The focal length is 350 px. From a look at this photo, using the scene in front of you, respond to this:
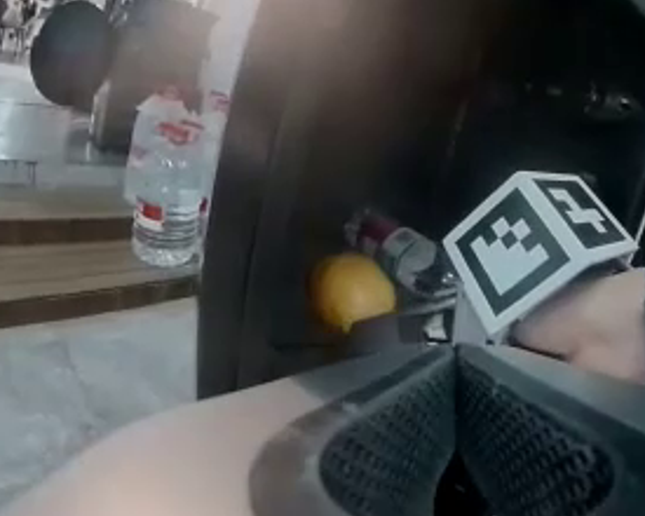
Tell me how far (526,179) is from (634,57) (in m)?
0.269

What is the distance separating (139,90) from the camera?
198.9cm

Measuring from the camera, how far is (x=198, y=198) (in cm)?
150.2

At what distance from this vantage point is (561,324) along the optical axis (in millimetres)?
163

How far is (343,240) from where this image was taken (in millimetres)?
548

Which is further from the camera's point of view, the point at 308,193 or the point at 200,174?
the point at 200,174

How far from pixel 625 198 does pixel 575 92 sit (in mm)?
134

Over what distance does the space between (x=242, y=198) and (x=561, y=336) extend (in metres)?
0.176

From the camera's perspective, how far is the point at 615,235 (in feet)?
0.474

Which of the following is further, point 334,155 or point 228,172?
point 334,155

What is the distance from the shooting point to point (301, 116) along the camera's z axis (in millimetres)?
154

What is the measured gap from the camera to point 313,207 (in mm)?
514

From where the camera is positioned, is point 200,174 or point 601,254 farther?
point 200,174

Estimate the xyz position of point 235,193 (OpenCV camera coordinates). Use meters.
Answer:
(-0.040, -0.028, 0.167)

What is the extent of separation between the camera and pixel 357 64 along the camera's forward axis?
1.366 ft

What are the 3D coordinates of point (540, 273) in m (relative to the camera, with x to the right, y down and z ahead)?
(0.097, 0.011, 0.144)

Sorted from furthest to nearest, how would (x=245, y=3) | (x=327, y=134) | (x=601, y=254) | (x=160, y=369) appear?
(x=245, y=3), (x=160, y=369), (x=327, y=134), (x=601, y=254)

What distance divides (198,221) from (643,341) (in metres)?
1.568

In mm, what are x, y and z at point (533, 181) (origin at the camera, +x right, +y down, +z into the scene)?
(102, -35, 151)

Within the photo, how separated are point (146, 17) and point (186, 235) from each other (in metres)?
1.279

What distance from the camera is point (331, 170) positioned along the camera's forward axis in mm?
492

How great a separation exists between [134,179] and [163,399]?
3.059 feet

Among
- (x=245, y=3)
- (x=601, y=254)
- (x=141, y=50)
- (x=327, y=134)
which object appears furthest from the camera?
(x=245, y=3)
